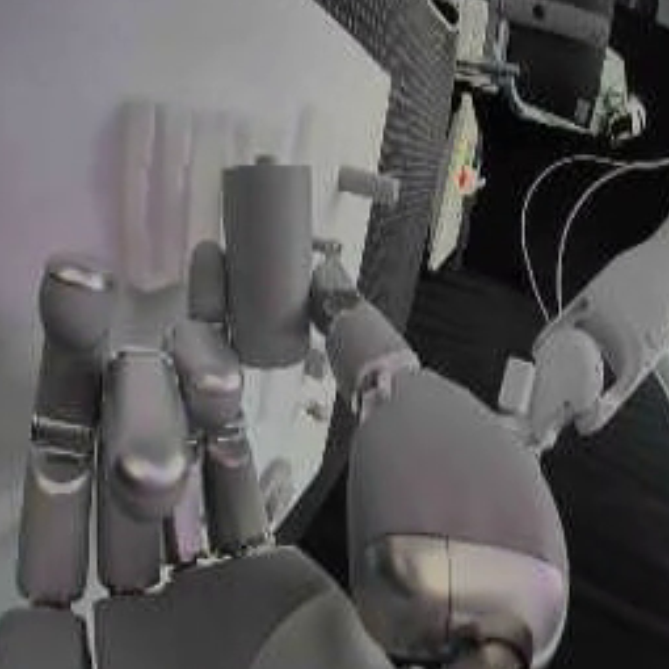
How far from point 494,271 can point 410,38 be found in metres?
2.327

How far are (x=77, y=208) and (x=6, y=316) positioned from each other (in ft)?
0.117

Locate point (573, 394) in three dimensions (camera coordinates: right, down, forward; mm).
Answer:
(259, 49, 335)

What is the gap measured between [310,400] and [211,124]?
0.242 m

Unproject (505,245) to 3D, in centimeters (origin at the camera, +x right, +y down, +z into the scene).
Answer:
(123.9, -50.9, 238.3)

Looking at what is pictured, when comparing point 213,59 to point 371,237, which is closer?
point 213,59

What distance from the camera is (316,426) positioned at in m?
0.380

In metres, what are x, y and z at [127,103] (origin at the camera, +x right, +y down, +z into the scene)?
(-0.067, -0.063, 0.094)

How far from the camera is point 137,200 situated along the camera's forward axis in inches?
4.29

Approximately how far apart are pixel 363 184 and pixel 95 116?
177 millimetres

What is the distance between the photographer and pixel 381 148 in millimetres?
332

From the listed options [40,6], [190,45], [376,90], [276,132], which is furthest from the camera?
[376,90]

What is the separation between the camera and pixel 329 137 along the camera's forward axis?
22.3cm

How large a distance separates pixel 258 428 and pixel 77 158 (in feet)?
0.638

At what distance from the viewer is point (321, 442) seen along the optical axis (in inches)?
16.33

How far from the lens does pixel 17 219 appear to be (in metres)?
0.071

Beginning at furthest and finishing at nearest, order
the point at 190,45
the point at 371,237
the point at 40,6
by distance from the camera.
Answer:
the point at 371,237, the point at 190,45, the point at 40,6

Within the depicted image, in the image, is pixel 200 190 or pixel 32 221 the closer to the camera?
pixel 32 221

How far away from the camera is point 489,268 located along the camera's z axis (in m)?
2.407

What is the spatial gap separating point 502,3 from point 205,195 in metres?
1.239

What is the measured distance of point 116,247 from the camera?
0.349 ft

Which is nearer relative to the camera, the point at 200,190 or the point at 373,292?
the point at 200,190

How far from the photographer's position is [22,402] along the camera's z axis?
84mm
